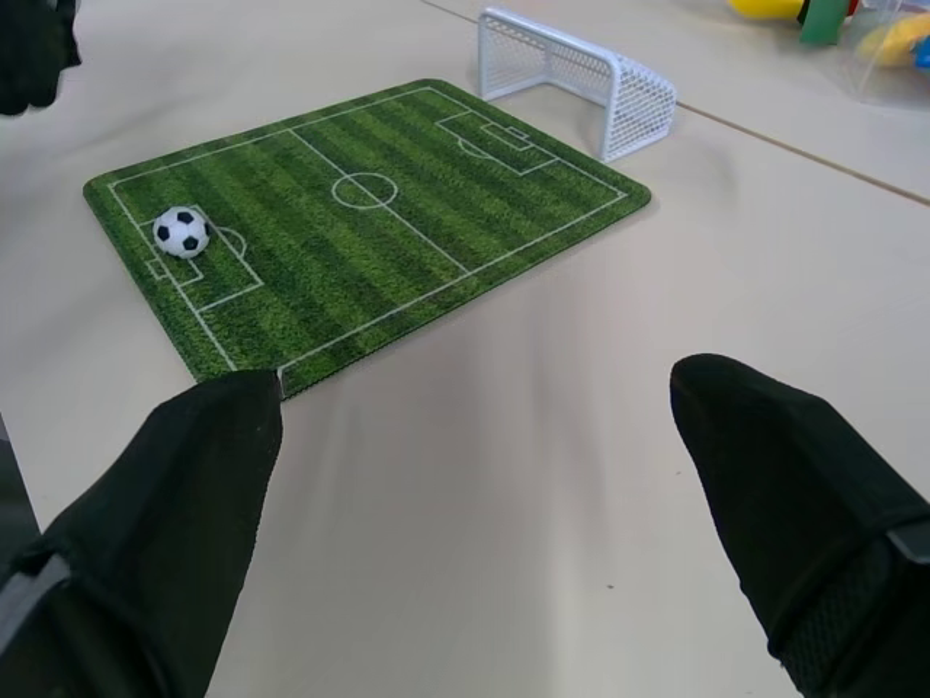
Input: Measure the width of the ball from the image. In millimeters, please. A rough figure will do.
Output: 22 mm
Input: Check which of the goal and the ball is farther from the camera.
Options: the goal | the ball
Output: the goal
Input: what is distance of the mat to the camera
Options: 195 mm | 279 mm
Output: 279 mm
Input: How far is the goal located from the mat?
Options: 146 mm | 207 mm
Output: 207 mm
